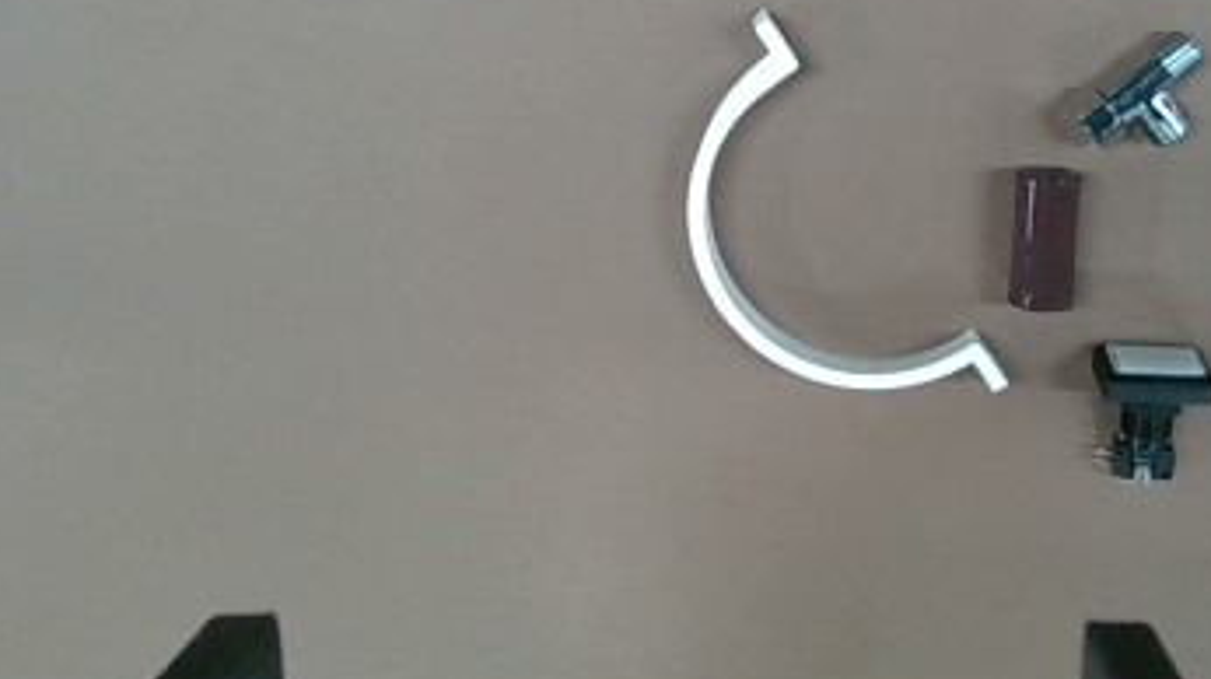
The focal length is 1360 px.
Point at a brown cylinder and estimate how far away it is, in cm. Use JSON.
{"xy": [1048, 190], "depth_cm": 59.1}
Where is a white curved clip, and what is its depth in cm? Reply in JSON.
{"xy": [806, 362], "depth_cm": 61.5}
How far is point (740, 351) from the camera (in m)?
0.635
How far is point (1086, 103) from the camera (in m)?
0.603
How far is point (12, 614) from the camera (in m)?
0.679
